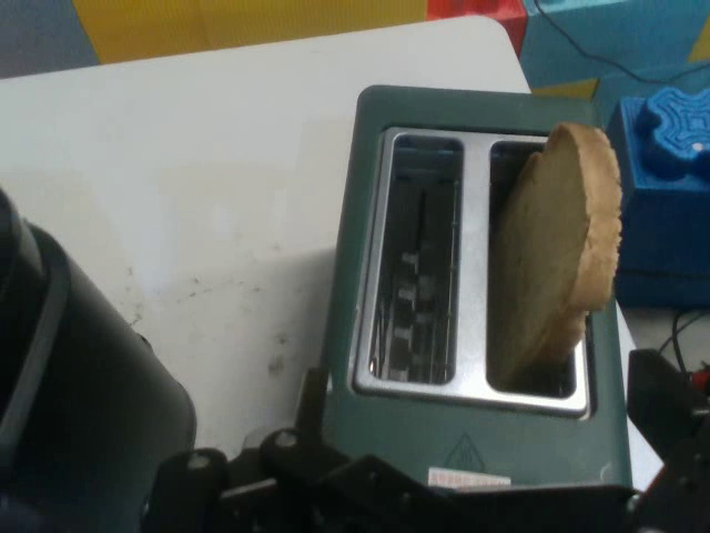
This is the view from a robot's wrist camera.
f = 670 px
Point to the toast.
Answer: (561, 244)
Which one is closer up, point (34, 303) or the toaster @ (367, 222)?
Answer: The nearer one is point (34, 303).
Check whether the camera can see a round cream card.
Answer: no
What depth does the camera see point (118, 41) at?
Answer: 35.3 inches from the camera.
